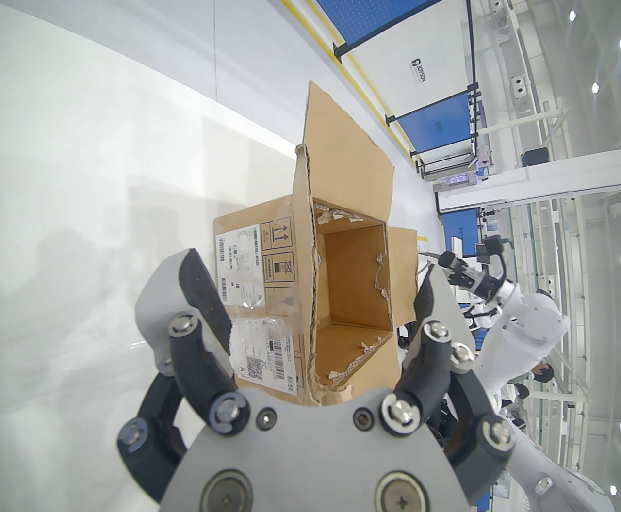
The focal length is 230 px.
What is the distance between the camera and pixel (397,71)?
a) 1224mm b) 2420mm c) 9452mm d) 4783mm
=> b
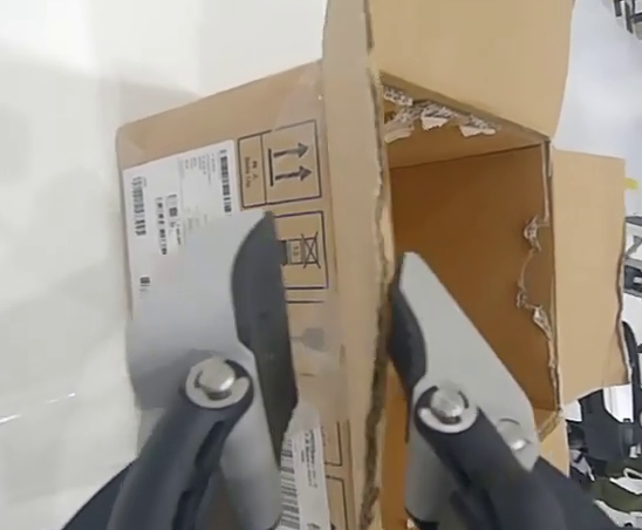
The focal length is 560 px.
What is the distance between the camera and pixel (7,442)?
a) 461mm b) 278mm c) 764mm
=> b
